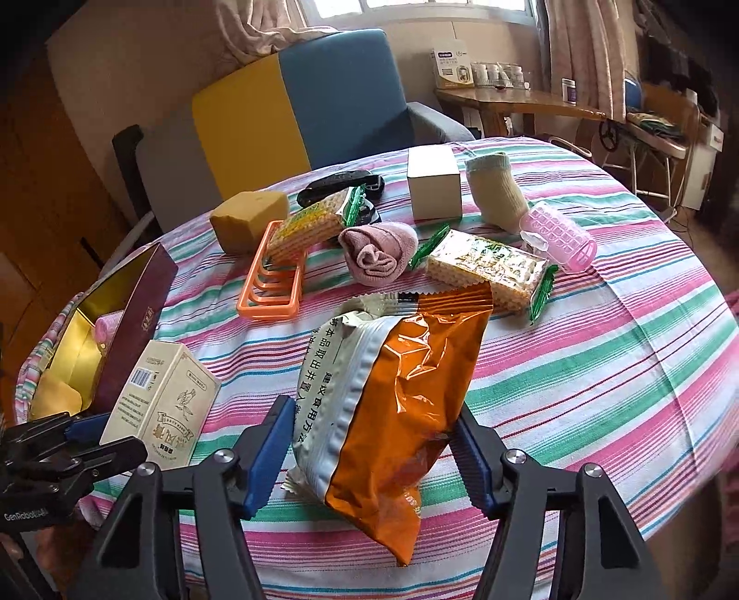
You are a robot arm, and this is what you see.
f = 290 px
Between the point at [340, 141] and the point at [233, 481], the nearer to the camera turns out to be the point at [233, 481].
The distance from the point at [459, 109] to the point at [233, 481] is 132 cm.
The photo places the point at [394, 154] at a depth of 40 cm.
The distance from the camera to the point at [584, 279] is 17 cm.
Measured from the camera, the closer of the point at [596, 332] and the point at [459, 109] is the point at [596, 332].
The vector from the point at [346, 255] to the point at [394, 154] has a length of 30 cm.
